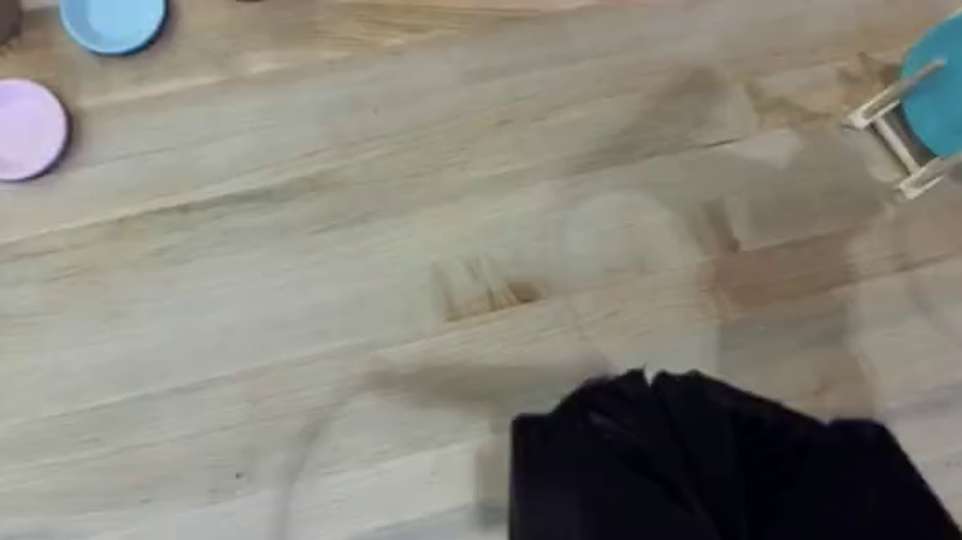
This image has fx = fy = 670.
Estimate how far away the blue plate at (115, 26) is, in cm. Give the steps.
Physical size ≈ 7.4 cm
Edges: (65, 27), (161, 27)
Apparent size = 161 − 65 = 96 px
Depth = focal length × physical size ÷ apparent size = 670 × 7.4 ÷ 96 = 51.6 cm
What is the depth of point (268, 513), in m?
0.495
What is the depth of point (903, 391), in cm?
52.3
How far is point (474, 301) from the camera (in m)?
0.519
